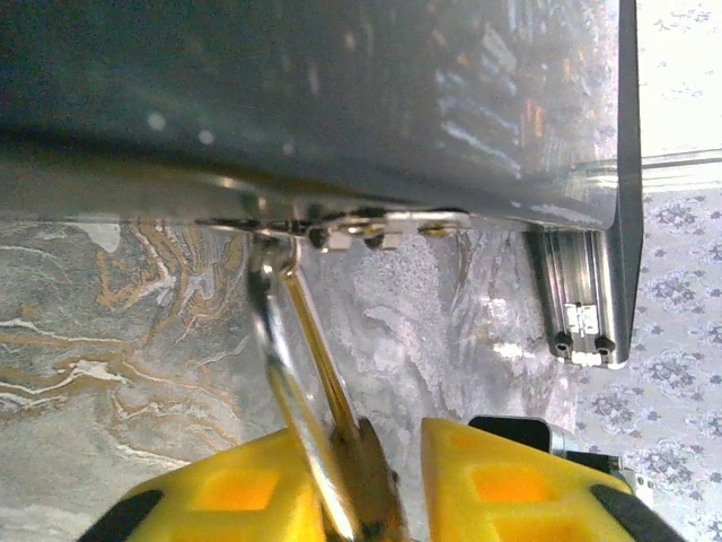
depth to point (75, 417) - 9.3 centimetres.
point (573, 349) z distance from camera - 38.4 centimetres.
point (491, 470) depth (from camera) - 7.0 centimetres.
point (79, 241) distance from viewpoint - 9.3 centimetres.
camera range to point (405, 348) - 20.4 centimetres.
